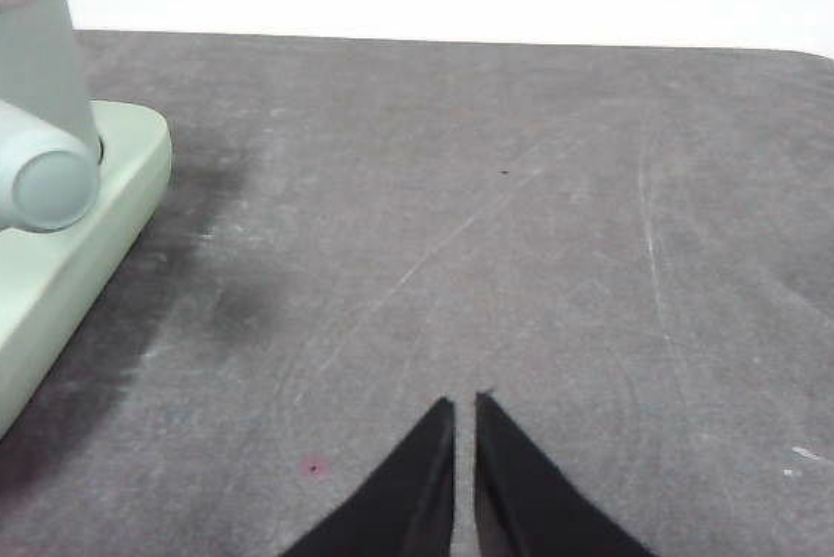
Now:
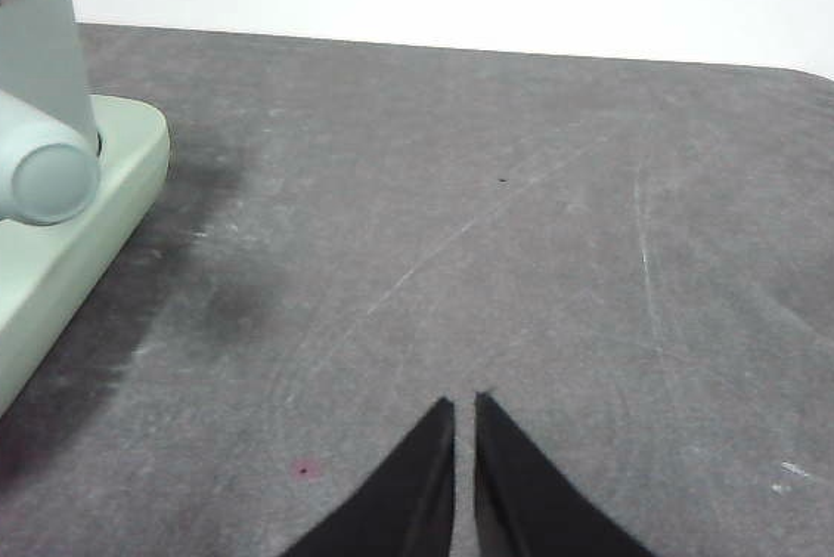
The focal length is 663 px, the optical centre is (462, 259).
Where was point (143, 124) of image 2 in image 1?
[145, 129]
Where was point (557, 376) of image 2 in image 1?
[564, 366]
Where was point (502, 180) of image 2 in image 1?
[505, 173]
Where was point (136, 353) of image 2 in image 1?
[145, 357]
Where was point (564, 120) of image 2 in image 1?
[566, 110]
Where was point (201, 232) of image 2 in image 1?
[206, 234]
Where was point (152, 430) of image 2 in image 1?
[163, 432]
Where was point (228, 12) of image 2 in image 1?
[226, 13]
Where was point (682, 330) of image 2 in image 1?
[689, 317]
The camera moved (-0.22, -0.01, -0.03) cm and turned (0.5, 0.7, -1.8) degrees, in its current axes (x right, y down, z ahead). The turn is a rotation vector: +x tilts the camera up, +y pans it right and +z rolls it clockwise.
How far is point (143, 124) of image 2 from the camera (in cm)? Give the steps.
Match in image 1: (145, 129)
Lens distortion: small
With the camera's turn undone = (145, 129) rotated by (-0.5, -0.7, 1.8) degrees = (140, 124)
Disparity in x = 140 - 143 = -3 px, too small to triangulate
Depth by eye ≈ 34.8 cm
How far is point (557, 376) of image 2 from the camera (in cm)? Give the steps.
Match in image 1: (564, 366)
Lens distortion: small
With the camera's turn undone = (564, 366) rotated by (-0.5, -0.7, 1.8) degrees = (552, 375)
Disparity in x = 552 - 557 = -5 px, too small to triangulate
Depth by eye ≈ 30.0 cm
